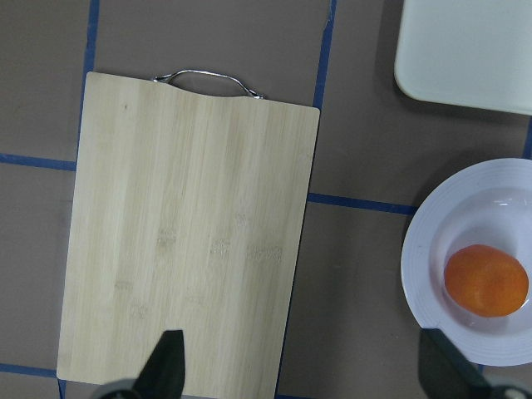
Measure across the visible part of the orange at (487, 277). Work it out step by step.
Actual size ≈ 6.9 cm
Edge pixels: (471, 311), (501, 251)
Size in the image = √((501 − 471)² + (311 − 251)²) = 67 px
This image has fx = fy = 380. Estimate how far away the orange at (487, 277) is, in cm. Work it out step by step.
Distance = focal length × actual size / size in the image = 380 × 6.9 / 67 = 39.1 cm
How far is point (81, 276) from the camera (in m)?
0.411
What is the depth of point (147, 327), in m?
0.420
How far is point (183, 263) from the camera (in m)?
0.415
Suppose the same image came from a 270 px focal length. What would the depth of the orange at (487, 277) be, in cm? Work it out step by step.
Distance = focal length × actual size / size in the image = 270 × 6.9 / 67 = 27.8 cm
